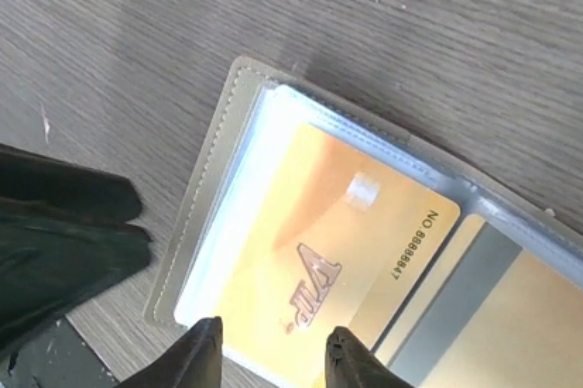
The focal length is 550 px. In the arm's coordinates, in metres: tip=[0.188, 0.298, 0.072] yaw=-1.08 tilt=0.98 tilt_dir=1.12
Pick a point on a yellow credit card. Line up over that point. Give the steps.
Yellow credit card: at (346, 233)
Going straight down, the gripper lands at: (350, 312)
Offset right in the image ≈ 0.001 m
Offset up in the image ≈ 0.025 m
Image right, in the arm's axes = (cos(yaw), sin(yaw)) = (cos(-1.08), sin(-1.08)) = (0.471, -0.882)
Image up, in the arm's axes = (-sin(yaw), cos(yaw)) = (0.882, 0.471)
Move = offset right * image right + offset up * image up = 0.001 * (0.471, -0.882) + 0.025 * (0.882, 0.471) = (0.023, 0.011) m
Target = tip + move = (0.188, 0.298) + (0.023, 0.011) = (0.211, 0.309) m
Distance to move = sqrt(0.023^2 + 0.011^2) = 0.025 m
Lined up before moving (within 0.02 m)? 0.025 >= 0.02, so no
